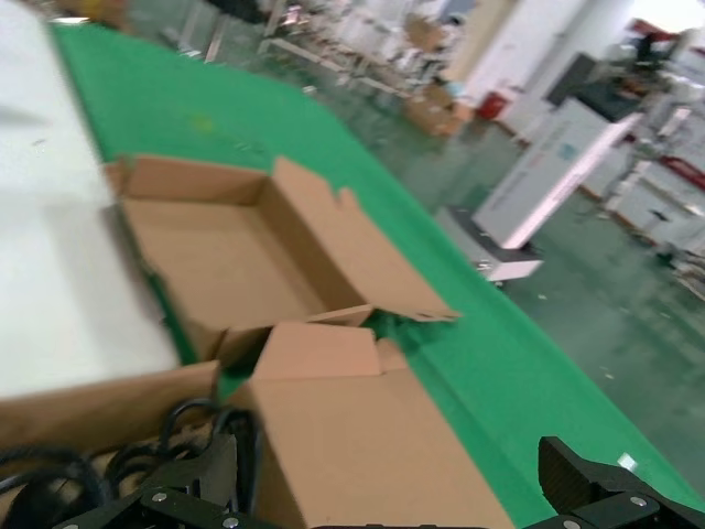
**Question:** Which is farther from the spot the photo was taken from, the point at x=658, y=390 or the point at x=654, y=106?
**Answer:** point at x=658, y=390

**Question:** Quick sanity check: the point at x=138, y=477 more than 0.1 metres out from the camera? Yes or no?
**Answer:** yes

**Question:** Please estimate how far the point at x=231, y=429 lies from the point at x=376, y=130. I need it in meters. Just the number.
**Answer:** 4.28

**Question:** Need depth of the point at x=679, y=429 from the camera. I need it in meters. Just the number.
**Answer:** 2.59

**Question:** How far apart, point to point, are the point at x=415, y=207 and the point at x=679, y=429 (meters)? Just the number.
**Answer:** 2.74

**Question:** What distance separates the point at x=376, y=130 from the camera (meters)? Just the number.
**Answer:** 4.30

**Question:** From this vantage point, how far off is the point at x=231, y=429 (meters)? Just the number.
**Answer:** 0.30

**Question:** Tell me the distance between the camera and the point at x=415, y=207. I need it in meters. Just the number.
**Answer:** 0.90

